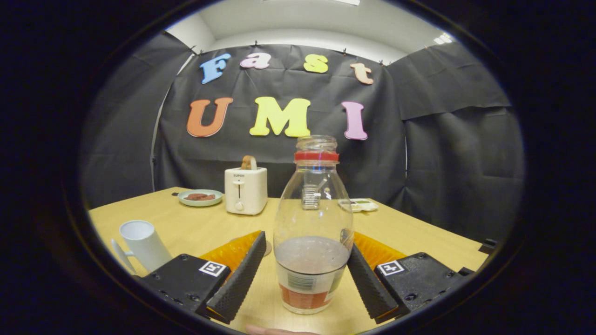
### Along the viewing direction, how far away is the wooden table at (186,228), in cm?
29.4 cm

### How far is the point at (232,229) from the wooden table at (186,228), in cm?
13.6 cm

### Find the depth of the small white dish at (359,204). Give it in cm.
56.0 cm

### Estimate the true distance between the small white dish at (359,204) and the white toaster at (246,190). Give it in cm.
42.3 cm

